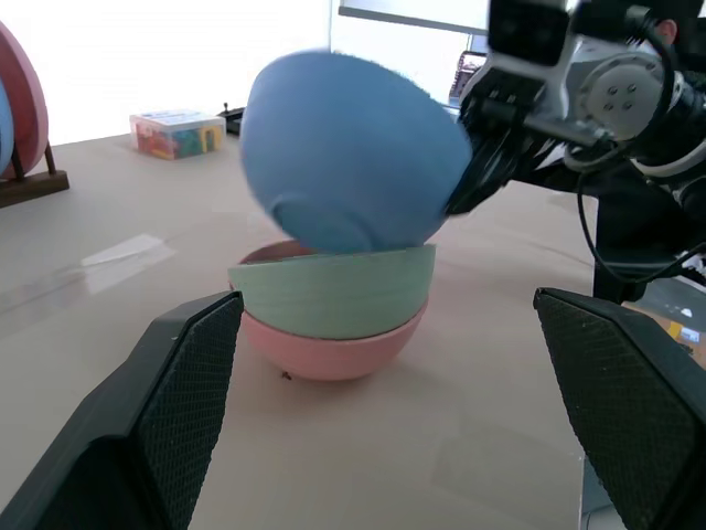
In camera coordinates, the spot at pixel (205, 338) has a depth of 7.9 cm.
The estimated depth of the pink bowl near (330, 349) from the camera is 23.5 cm.
The straight-line distance between the spot at pixel (318, 326) and the pink bowl near (330, 349) is 1.5 cm.
The spot at pixel (318, 326) is at a depth of 23.0 cm.
The camera is separated from the spot at pixel (447, 152) by 21.9 cm.
The camera depth at the spot at pixel (678, 72) is 29.2 cm.
The spot at pixel (22, 204) sits 48.2 cm from the camera.
Measured from the camera, the spot at pixel (437, 438) is 25.0 cm away.
